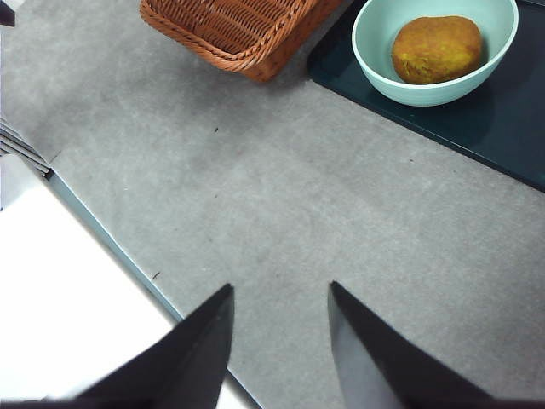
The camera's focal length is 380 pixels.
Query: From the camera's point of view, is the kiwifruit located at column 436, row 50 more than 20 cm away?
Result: yes
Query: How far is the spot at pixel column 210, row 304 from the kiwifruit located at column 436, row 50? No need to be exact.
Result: roughly 28 cm
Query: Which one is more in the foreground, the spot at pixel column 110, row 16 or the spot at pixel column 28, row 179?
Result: the spot at pixel column 28, row 179
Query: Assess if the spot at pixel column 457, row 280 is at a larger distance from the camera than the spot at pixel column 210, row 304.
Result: yes
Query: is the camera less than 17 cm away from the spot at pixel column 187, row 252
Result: no
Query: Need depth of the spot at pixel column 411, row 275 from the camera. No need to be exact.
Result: roughly 29 cm
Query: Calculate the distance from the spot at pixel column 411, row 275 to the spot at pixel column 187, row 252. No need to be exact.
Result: roughly 20 cm
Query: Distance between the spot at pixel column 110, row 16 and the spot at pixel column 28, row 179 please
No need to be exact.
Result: roughly 26 cm
